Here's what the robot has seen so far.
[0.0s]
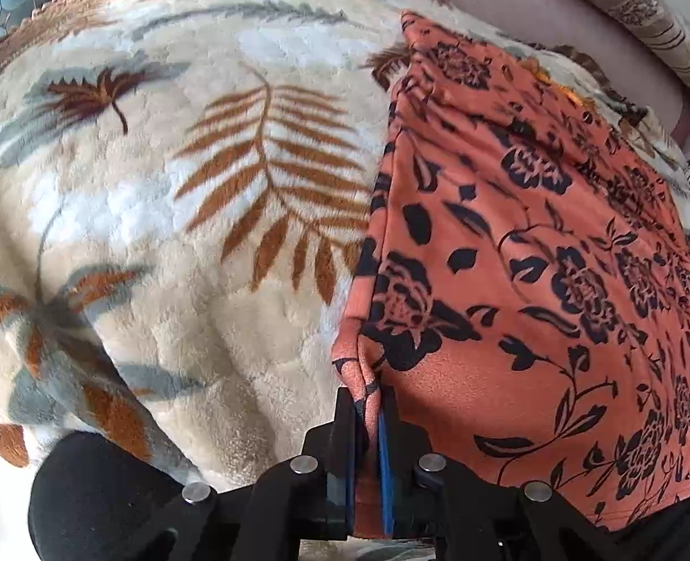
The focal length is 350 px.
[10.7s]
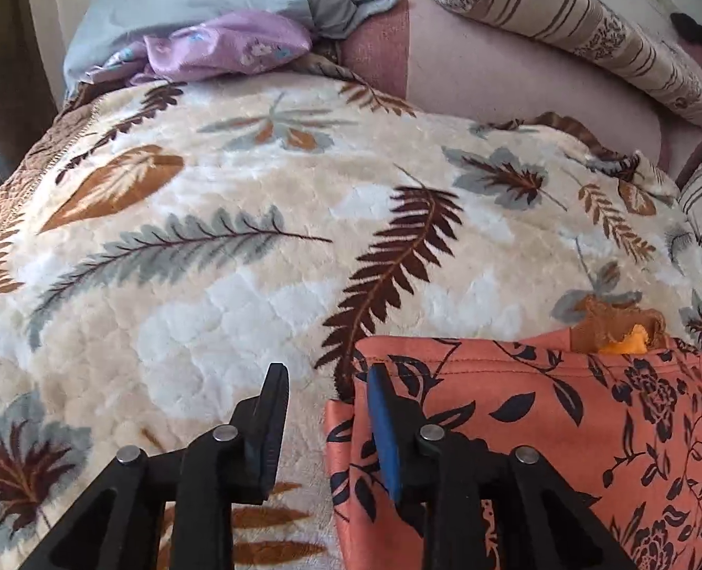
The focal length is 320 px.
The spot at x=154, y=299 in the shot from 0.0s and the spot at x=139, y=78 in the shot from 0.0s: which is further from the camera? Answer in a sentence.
It would be the spot at x=139, y=78 in the shot from 0.0s.

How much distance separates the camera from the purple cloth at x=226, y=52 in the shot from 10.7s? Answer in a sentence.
I'd say 0.301 m.

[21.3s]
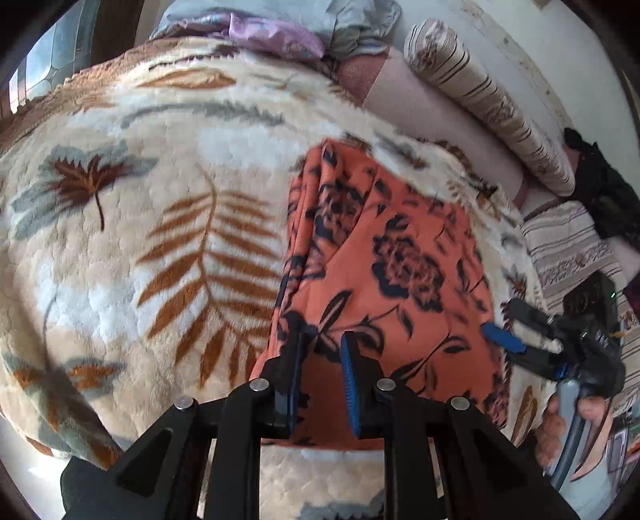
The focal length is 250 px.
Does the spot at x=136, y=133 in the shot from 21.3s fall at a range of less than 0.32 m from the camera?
Yes

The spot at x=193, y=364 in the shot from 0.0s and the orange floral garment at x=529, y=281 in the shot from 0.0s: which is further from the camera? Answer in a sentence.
The orange floral garment at x=529, y=281 in the shot from 0.0s, it's more distant.

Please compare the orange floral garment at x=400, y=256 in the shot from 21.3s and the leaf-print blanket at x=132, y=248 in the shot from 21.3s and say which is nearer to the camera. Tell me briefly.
The leaf-print blanket, I think.

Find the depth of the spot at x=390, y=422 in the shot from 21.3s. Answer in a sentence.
The spot at x=390, y=422 in the shot from 21.3s sits about 0.061 m away.

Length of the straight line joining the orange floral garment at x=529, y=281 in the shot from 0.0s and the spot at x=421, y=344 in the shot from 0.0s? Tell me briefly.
Close to 0.086 m.

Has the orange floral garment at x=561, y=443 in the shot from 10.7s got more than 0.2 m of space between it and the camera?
No

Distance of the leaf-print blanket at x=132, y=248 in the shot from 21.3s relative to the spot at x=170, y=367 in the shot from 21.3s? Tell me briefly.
Close to 0.080 m.

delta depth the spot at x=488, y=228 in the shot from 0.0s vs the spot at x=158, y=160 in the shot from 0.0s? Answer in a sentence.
I'd say 0.037 m.

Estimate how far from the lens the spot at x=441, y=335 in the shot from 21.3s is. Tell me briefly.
Roughly 0.157 m from the viewpoint.

